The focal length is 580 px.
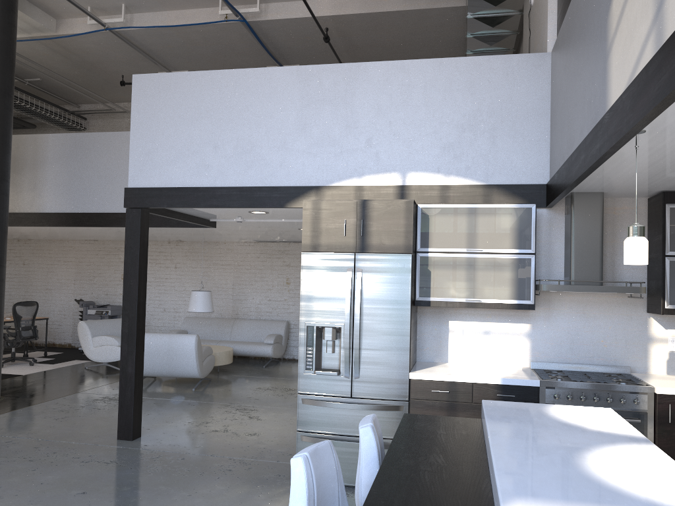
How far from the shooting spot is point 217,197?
5.39 m

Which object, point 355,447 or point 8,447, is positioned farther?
point 8,447

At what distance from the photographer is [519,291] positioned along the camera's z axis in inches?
177

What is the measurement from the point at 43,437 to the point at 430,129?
4.57 metres

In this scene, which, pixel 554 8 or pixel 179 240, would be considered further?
pixel 179 240

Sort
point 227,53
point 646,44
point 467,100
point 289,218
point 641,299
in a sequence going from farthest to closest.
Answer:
point 227,53 > point 289,218 > point 467,100 > point 641,299 > point 646,44

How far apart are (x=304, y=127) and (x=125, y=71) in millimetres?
6562

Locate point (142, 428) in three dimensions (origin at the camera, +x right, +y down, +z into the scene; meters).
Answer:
(-1.98, 1.70, 5.95)

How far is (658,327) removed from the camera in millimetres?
4609

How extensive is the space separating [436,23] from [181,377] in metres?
6.43

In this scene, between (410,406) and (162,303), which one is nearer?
(410,406)

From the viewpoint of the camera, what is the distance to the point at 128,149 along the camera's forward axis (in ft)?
25.8

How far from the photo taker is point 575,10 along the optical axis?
12.4 ft

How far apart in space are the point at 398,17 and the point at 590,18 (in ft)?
16.7

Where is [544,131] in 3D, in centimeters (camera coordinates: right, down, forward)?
(171, -108, 483)

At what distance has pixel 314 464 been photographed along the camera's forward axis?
2.07 meters

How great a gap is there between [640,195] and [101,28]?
307 inches

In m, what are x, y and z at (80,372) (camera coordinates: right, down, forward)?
(-4.08, 1.75, 9.26)

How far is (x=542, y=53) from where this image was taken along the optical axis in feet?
15.9

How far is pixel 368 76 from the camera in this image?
203 inches

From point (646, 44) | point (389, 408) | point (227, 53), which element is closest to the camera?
point (646, 44)

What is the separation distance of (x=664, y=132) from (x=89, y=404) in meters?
6.63

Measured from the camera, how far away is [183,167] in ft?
18.0
